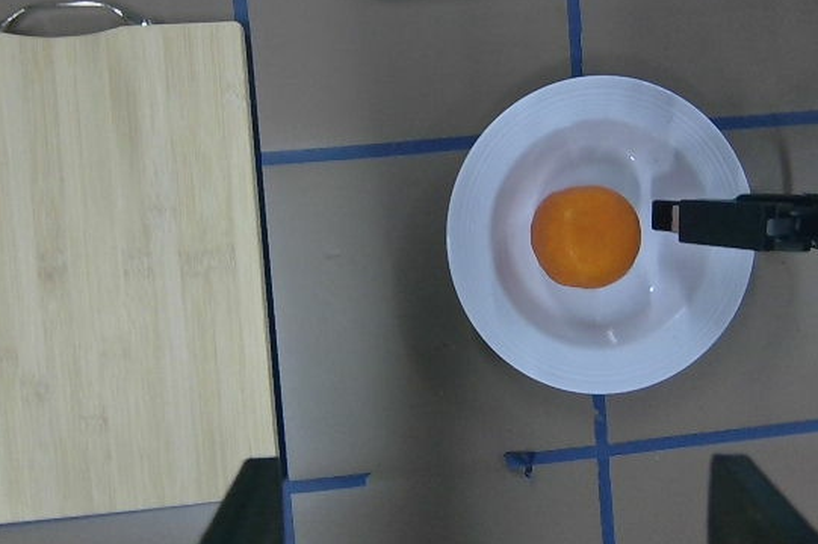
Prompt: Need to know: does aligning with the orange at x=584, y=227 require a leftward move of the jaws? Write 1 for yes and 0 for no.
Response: 0

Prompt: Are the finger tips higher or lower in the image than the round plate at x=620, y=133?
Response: lower

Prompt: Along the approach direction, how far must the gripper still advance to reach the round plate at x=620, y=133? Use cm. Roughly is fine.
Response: 36

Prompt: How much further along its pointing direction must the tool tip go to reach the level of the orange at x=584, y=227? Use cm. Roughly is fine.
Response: 30

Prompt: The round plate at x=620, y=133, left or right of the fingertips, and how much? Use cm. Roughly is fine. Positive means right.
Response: 12

